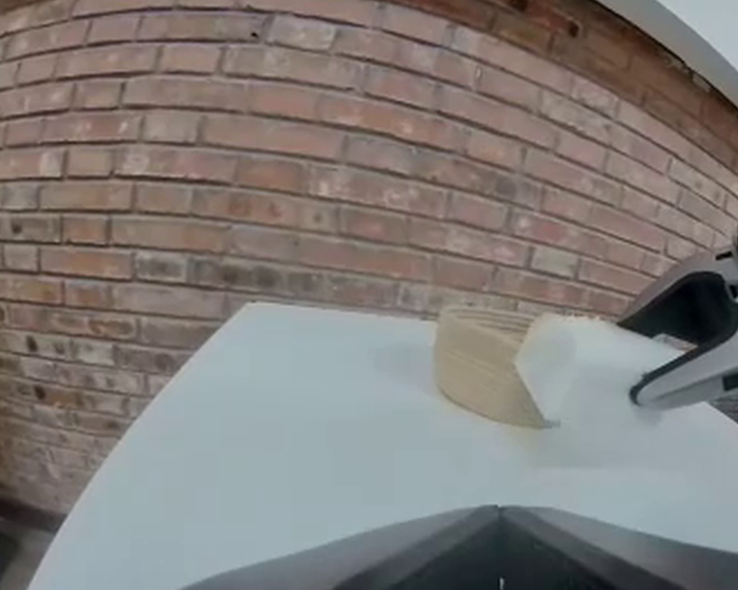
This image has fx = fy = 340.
Check if the packet @ <575, 369> is closer to camera than the point at <656, 128>. yes
What is the distance between the camera and the point at <364, 328>, in centimetres? Just the number. 56.9
Is the point at <683, 501> nearer than 10 cm to the camera or not? no
